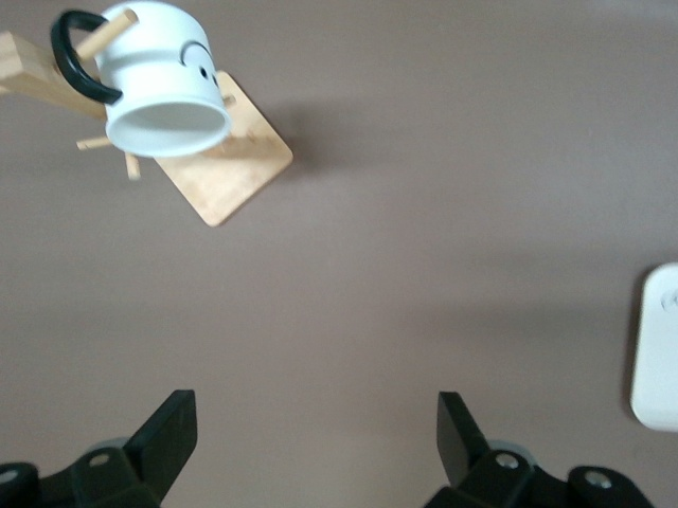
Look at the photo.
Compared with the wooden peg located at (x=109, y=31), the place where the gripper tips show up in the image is lower.
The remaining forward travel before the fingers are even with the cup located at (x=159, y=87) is 14.2 cm.
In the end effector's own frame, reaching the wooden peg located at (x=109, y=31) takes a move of 13.3 cm left, 19.4 cm up and 10.4 cm forward.
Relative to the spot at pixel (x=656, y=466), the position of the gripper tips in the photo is higher.
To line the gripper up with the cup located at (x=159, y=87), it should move 12.0 cm left and 17.3 cm up.
